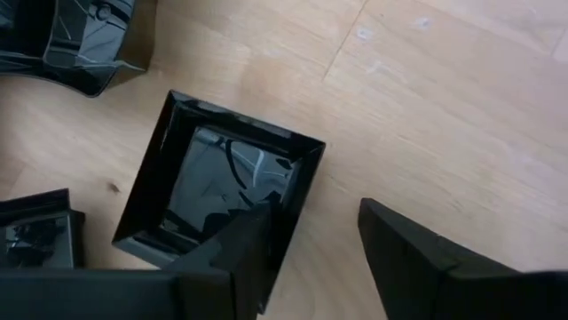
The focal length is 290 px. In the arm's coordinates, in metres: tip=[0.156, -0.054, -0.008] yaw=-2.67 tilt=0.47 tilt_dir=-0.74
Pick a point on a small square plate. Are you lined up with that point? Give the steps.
Small square plate: pixel (223, 188)
Going straight down, the gripper lands at: (313, 209)
Gap right in the image ≈ -0.035 m
Gap up in the image ≈ 0.009 m
Image right, in the arm's axes = (cos(yaw), sin(yaw)) = (cos(-2.67), sin(-2.67)) = (-0.891, -0.454)
Image up, in the arm's axes = (-sin(yaw), cos(yaw)) = (0.454, -0.891)
Move = gap right × image right + gap up × image up = -0.035 × (-0.891, -0.454) + 0.009 × (0.454, -0.891) = (0.035, 0.008) m
Target = tip + move = (0.156, -0.054) + (0.035, 0.008) = (0.191, -0.046) m
Distance to move = √(0.035² + 0.008²) = 0.036 m
Lined up (within 0.02 m)? 0.036 ≥ 0.02, so no
